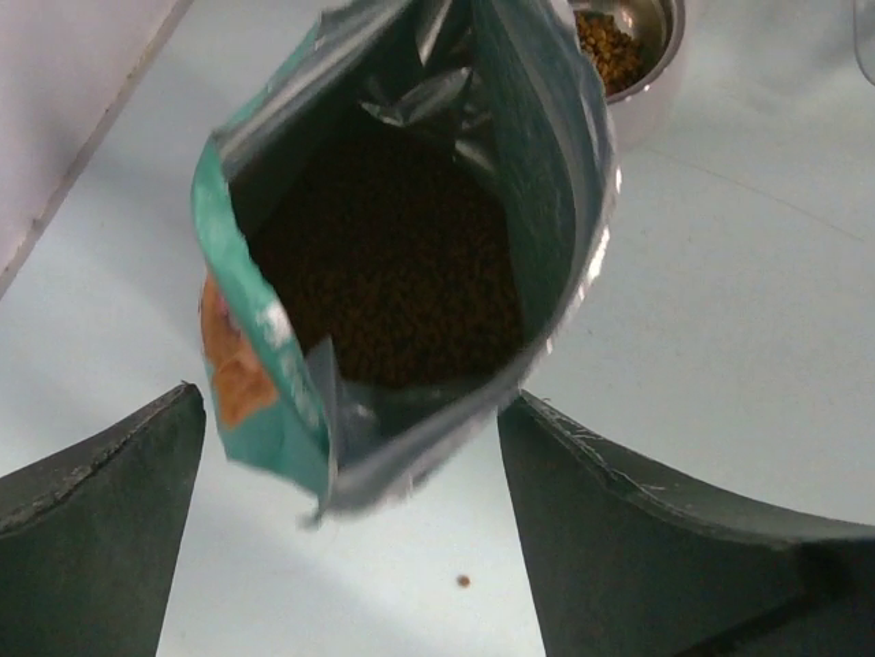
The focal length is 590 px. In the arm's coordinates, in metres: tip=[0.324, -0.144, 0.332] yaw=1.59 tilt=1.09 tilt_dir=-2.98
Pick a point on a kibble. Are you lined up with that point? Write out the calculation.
Kibble: pixel (613, 51)
Where the gripper would land if it went straight down: (454, 430)
Gap right in the picture ≈ 0.134 m
Gap up in the picture ≈ 0.286 m
Picture right, in the arm's axes = (cos(yaw), sin(yaw)) = (cos(1.59), sin(1.59)) = (-0.019, 1.000)
Picture up, in the arm's axes = (-sin(yaw), cos(yaw)) = (-1.000, -0.019)
Move = gap right × picture right + gap up × picture up = 0.134 × (-0.019, 1.000) + 0.286 × (-1.000, -0.019) = (-0.289, 0.129) m
Goal = tip + move = (0.324, -0.144) + (-0.289, 0.129) = (0.035, -0.015) m
Length of the move = √((-0.289)² + 0.129²) = 0.316 m
Lined up (within 0.02 m)? 0.316 ≥ 0.02, so no
